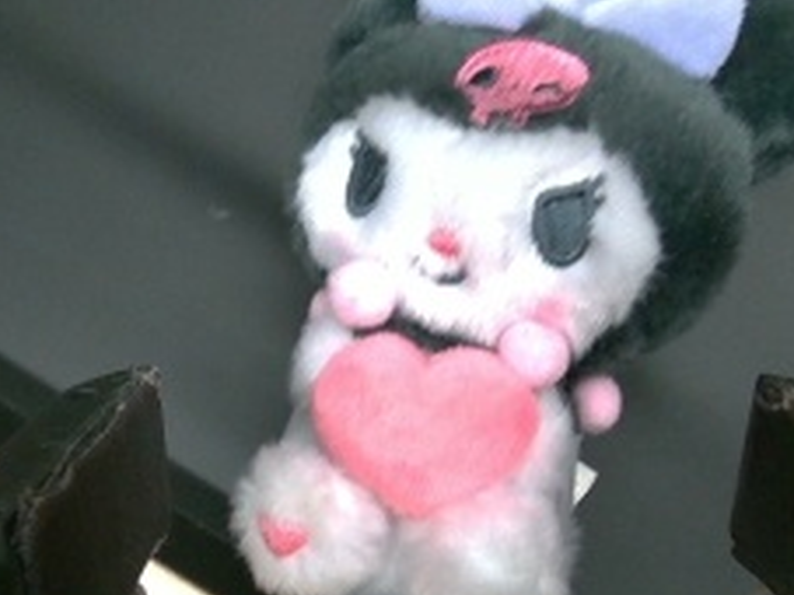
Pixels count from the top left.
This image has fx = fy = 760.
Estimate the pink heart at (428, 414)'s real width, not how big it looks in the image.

Around 2.9 cm

